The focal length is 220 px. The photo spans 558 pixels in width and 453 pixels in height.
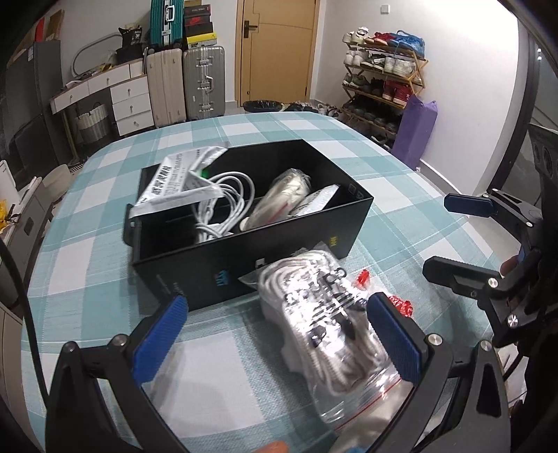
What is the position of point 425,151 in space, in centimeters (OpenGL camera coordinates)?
(110.5, 59.7, -123.4)

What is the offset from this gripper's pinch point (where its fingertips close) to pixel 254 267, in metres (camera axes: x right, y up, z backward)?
(-0.016, 0.009, -0.020)

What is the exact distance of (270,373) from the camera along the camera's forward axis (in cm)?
13.0

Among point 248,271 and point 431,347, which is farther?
point 248,271

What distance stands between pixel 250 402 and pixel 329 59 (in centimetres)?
268.5

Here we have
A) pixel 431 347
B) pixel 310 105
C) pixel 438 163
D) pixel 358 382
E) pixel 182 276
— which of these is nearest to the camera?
pixel 431 347

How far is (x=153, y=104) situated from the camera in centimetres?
134.2

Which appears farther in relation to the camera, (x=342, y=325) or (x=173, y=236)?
(x=173, y=236)

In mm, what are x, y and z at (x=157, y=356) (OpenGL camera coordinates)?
(-49, -51, -67)

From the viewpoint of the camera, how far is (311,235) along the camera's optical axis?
154mm

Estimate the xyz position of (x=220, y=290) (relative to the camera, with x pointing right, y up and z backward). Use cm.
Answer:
(-4.2, -4.4, -15.4)

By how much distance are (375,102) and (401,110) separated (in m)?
0.273

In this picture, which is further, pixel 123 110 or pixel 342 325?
pixel 123 110

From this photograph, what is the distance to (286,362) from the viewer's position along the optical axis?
0.433ft

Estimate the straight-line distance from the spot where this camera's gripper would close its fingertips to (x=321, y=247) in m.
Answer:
0.049

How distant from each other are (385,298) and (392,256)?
0.143m

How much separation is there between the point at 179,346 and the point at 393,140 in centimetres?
169.1

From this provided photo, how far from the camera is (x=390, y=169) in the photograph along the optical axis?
0.368m

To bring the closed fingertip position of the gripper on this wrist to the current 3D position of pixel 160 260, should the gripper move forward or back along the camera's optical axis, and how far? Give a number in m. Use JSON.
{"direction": "back", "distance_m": 0.023}

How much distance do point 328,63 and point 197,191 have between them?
2.571 meters

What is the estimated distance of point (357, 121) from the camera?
1586mm

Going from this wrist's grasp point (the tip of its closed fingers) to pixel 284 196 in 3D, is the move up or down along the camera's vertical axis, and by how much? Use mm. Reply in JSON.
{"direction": "up", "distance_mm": 65}

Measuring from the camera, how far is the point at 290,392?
0.120m

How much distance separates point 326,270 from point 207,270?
0.252ft

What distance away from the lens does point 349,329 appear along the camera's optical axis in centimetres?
11.0

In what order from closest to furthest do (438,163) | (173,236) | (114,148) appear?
(173,236) < (114,148) < (438,163)

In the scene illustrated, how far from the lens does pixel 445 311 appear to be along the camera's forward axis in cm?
16.4
